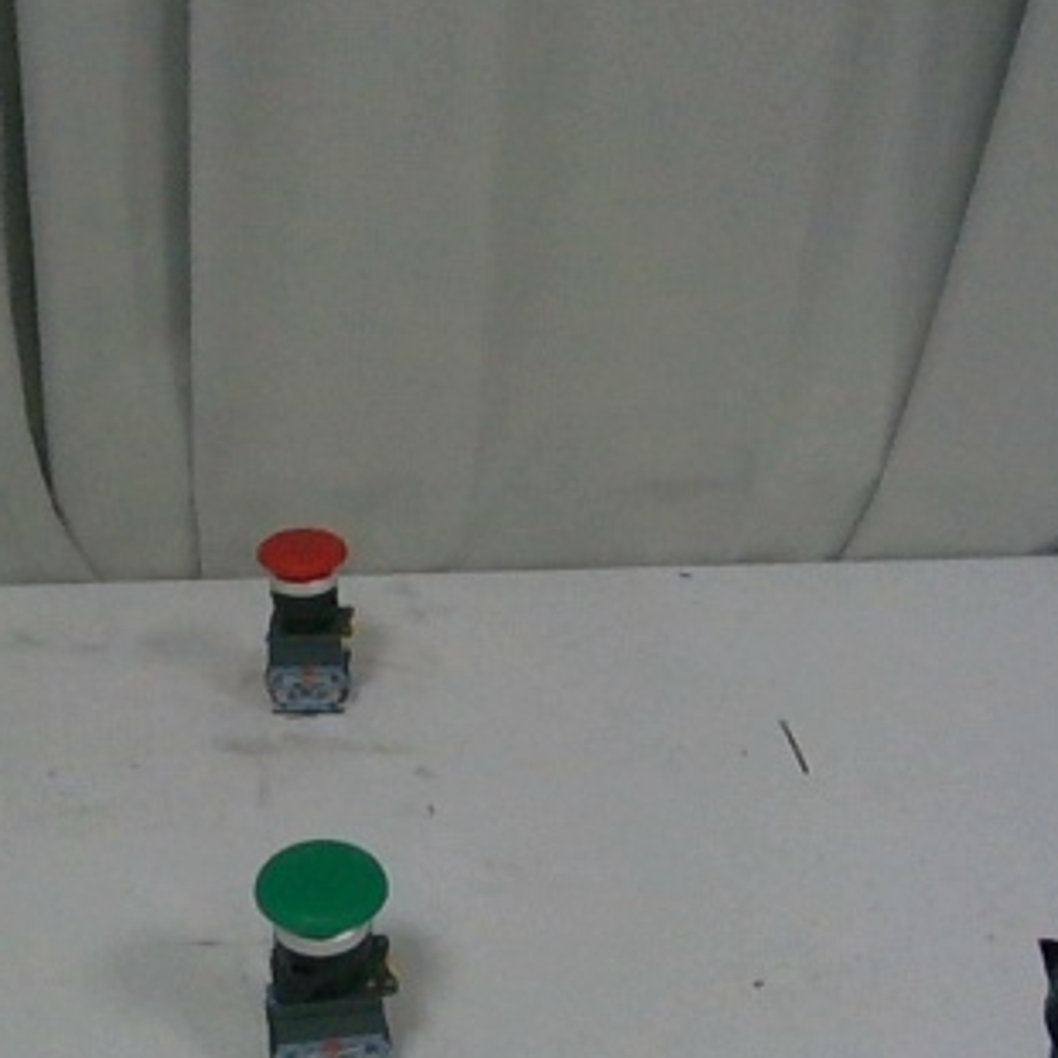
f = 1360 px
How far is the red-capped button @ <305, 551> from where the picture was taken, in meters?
0.575 m
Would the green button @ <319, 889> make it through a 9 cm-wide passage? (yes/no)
Yes
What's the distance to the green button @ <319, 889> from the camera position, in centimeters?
39.2 cm
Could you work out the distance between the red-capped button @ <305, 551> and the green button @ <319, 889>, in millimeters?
214 mm
